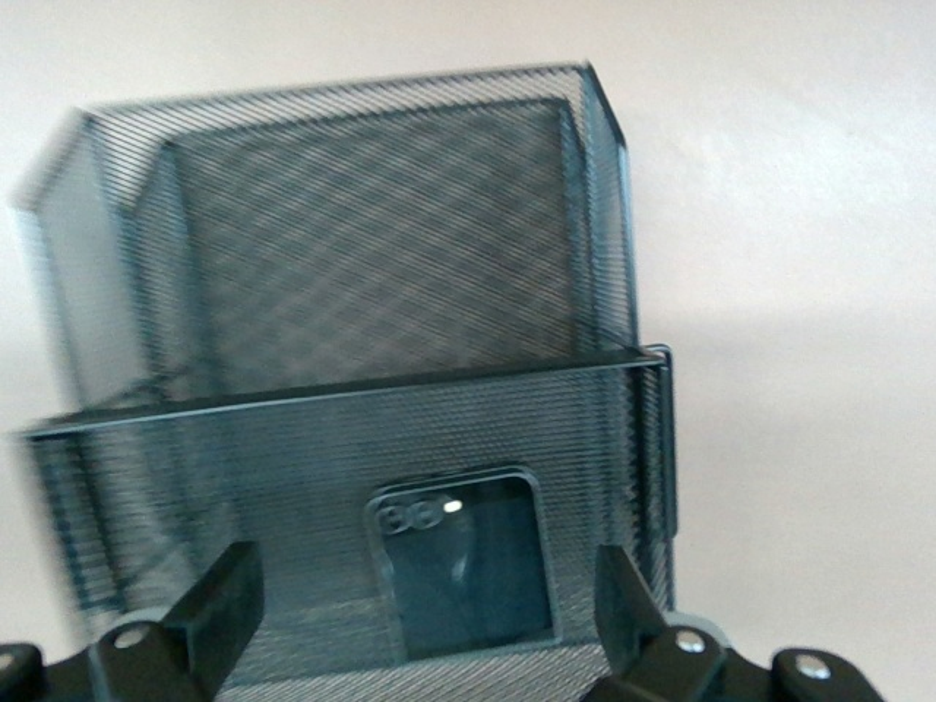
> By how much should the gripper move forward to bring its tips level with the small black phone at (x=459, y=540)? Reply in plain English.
Ignoring sideways offset, the small black phone at (x=459, y=540) is ahead of the fingertips along the gripper's pointing direction by 0.079 m.
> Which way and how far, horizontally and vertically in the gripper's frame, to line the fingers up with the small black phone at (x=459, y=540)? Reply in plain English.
To center the small black phone at (x=459, y=540) on the tool axis, the gripper moves 0.006 m right and 0.031 m down.
